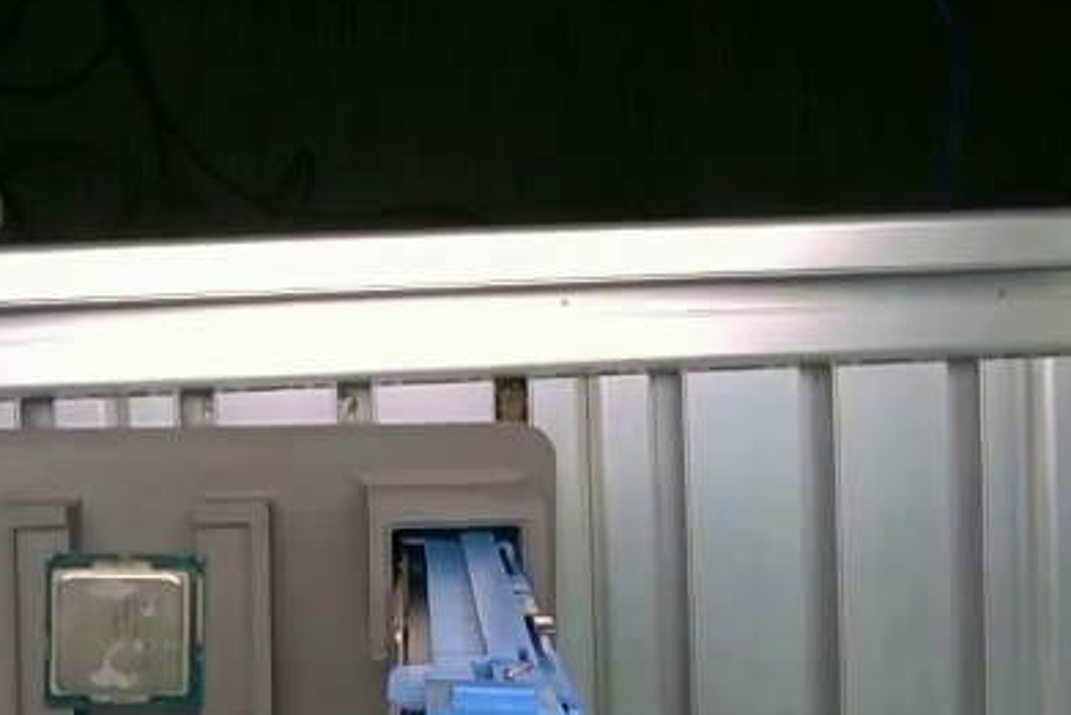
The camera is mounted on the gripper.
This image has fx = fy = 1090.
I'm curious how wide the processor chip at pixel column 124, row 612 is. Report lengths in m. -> Around 0.034 m across.
